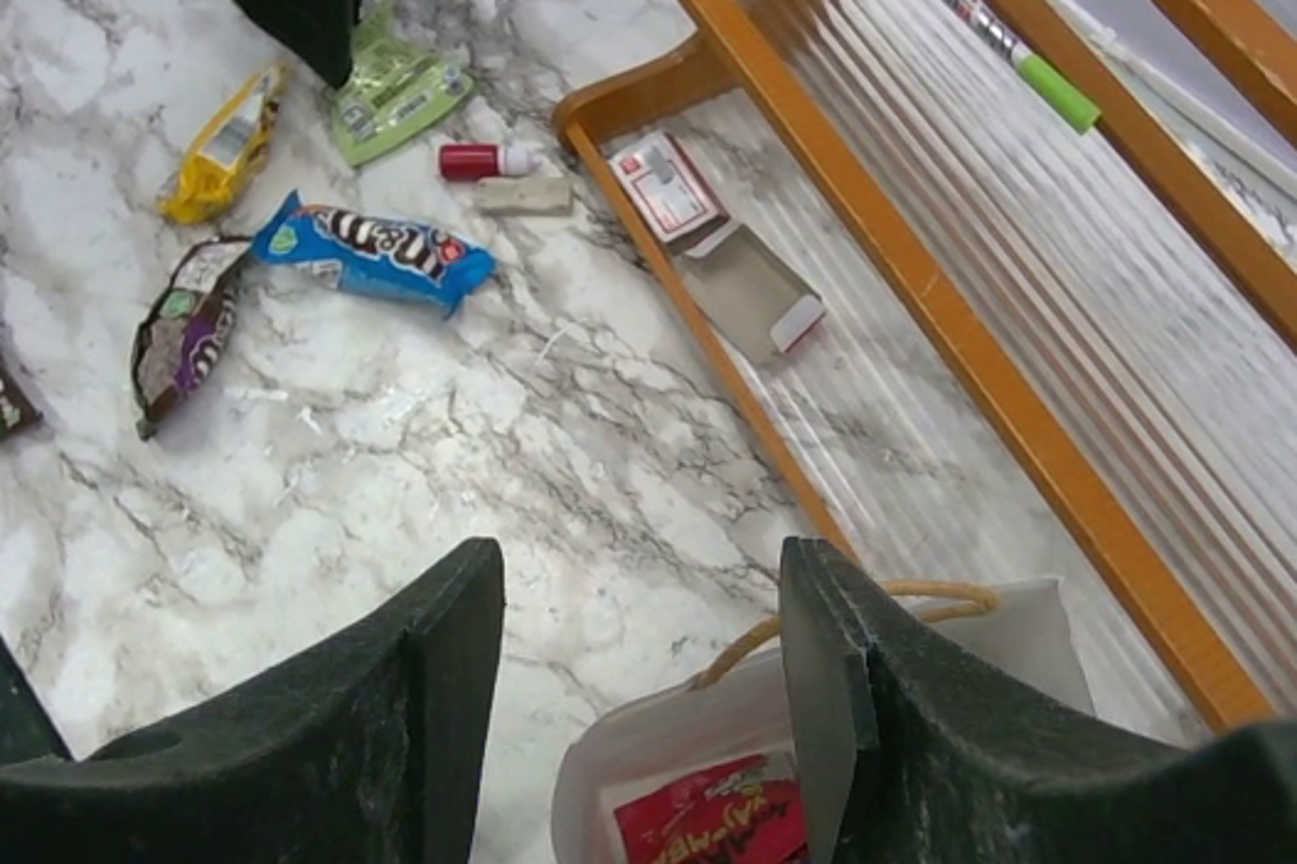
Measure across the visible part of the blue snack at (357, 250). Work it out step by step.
Real size ≈ 11.7 cm
Edge pixels: (264, 229), (482, 280)
Size in pixels = √((482 − 264)² + (280 − 229)²) = 224 px
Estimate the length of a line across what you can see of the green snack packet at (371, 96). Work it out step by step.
Real size ≈ 7.6 cm
Edge pixels: (333, 130), (422, 51)
Size in pixels = √((422 − 333)² + (130 − 51)²) = 119 px
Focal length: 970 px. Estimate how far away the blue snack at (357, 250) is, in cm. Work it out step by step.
Depth = focal length × real size ÷ size in pixels = 970 × 11.7 ÷ 224 = 50.7 cm
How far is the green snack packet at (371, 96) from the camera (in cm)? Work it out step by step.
Depth = focal length × real size ÷ size in pixels = 970 × 7.6 ÷ 119 = 61.9 cm
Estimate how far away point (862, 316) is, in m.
0.546
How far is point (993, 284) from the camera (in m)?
0.561
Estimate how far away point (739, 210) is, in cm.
57.1
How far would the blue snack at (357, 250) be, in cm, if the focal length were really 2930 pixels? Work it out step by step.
Depth = focal length × real size ÷ size in pixels = 2930 × 11.7 ÷ 224 = 153.0 cm
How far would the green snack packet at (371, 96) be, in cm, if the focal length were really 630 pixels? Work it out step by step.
Depth = focal length × real size ÷ size in pixels = 630 × 7.6 ÷ 119 = 40.2 cm
